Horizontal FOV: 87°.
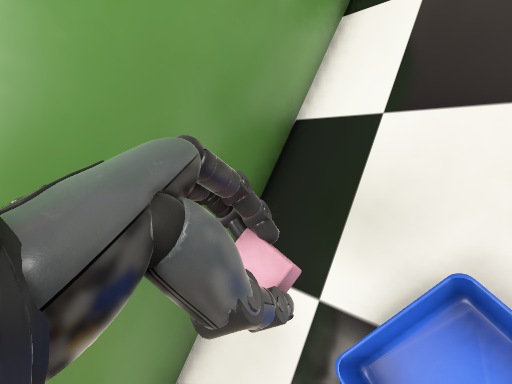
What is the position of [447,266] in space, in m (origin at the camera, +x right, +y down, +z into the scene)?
(0.157, 0.061, 0.220)

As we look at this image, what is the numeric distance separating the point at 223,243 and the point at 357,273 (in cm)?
20.5

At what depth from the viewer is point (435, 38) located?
340 mm

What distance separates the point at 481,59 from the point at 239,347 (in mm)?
406

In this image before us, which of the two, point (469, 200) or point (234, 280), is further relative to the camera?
point (469, 200)

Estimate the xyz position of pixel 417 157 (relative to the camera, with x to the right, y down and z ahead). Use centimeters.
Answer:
(16.7, -3.6, 27.9)

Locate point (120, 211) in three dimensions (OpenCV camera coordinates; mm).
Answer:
(-35, 5, 69)

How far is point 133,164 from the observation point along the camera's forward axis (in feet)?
0.29

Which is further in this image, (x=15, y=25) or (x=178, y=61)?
(x=178, y=61)

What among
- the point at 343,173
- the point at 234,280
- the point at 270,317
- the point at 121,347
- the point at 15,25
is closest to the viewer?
the point at 234,280

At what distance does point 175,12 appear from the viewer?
25.5 cm

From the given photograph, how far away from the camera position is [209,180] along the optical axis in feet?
0.48

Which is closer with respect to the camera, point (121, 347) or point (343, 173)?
point (121, 347)

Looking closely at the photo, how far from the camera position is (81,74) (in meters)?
0.21

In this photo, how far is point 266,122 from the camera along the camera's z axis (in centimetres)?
36.5

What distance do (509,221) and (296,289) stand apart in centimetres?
19.0

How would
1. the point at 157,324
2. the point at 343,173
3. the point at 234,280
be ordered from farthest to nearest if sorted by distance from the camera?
the point at 343,173
the point at 157,324
the point at 234,280

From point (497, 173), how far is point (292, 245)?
20.0 centimetres

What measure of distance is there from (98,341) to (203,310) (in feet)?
0.69

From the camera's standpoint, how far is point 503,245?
206mm

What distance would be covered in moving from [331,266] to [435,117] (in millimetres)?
195

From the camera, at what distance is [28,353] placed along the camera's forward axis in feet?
0.15

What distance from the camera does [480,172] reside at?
0.24m
